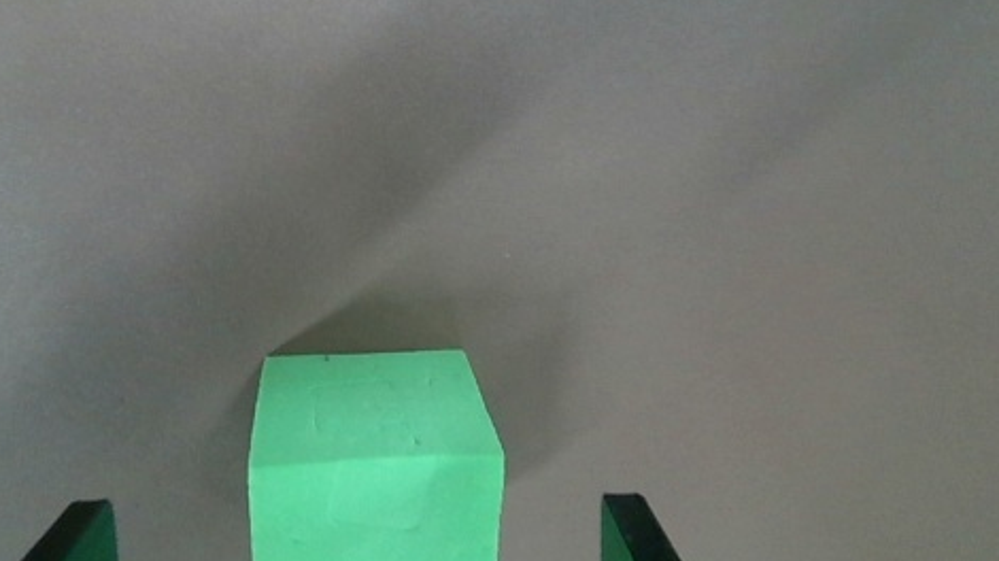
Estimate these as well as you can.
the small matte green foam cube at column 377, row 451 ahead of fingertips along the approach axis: 33 mm
